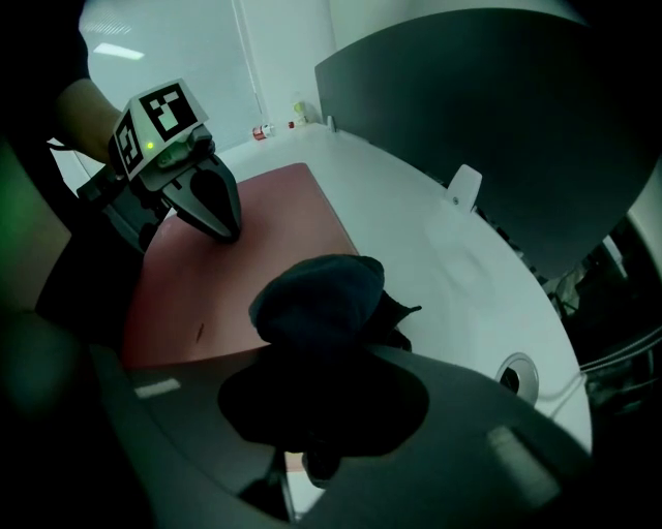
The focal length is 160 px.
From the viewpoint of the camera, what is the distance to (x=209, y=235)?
16.4 cm

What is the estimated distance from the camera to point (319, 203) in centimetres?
21.2

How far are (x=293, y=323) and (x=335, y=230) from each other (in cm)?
12.2

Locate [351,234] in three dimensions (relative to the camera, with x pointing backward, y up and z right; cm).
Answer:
(-17.2, 3.1, 2.3)

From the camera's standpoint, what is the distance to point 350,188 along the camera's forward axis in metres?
0.225

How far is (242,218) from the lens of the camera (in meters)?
0.217

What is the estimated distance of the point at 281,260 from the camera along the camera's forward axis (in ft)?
0.532

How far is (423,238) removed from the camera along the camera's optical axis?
0.516 ft

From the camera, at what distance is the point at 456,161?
15.5 centimetres

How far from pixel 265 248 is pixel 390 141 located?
320mm

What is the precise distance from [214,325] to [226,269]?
6.7cm

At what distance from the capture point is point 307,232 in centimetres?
18.1

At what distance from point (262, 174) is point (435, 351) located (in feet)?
1.332

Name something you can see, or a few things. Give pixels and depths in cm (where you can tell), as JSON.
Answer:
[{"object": "dark curved wall", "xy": [497, 115]}, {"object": "dark bunched cloth", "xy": [316, 294], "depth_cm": 9.0}]

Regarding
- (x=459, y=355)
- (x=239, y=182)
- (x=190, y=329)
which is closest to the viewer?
(x=459, y=355)

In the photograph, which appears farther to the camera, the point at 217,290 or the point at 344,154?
the point at 344,154

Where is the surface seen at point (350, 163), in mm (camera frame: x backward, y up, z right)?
(-277, 193, 38)

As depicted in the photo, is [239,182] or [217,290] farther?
[239,182]
